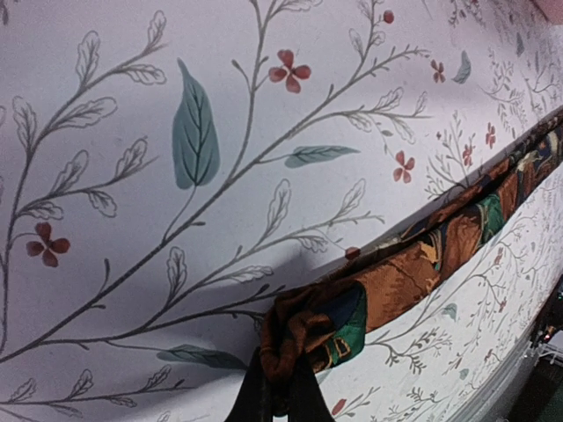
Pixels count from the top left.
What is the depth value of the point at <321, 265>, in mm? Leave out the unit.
105
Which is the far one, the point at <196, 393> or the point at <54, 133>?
point at <196, 393>
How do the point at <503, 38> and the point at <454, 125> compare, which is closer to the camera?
point at <454, 125>
